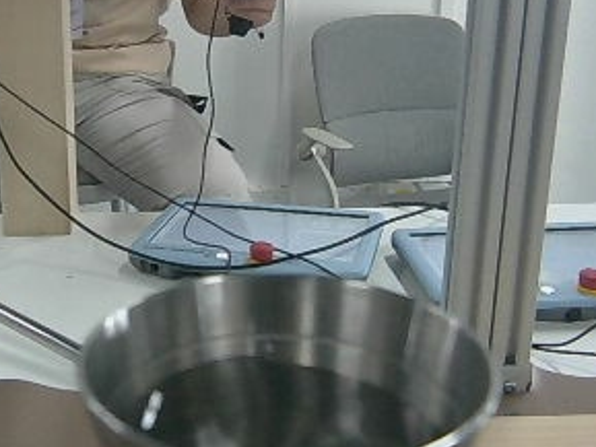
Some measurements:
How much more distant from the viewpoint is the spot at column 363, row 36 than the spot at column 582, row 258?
126cm.

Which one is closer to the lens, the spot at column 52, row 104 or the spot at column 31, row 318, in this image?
the spot at column 31, row 318

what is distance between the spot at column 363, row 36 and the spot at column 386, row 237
Around 128cm.

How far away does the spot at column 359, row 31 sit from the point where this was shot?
It's roughly 245cm from the lens.

